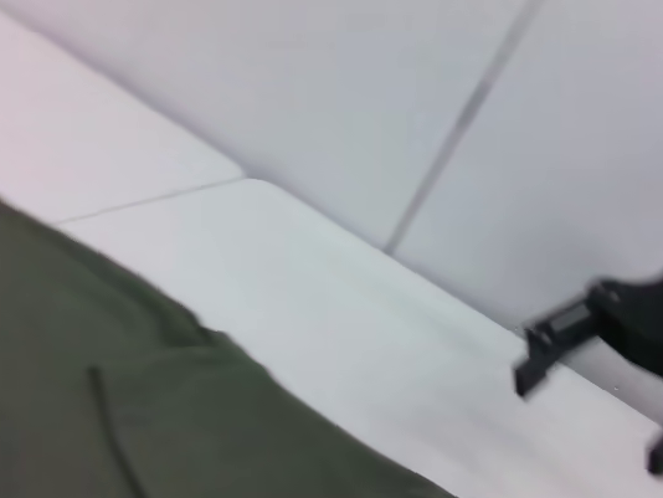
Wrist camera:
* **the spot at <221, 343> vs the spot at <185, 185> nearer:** The spot at <221, 343>
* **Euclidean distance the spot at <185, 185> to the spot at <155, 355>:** 297 mm
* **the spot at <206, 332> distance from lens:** 509 mm
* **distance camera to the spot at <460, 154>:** 776 mm
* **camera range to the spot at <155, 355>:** 470 mm
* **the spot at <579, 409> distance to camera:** 696 mm
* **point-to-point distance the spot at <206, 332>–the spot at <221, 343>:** 13 mm
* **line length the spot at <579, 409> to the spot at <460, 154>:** 273 mm
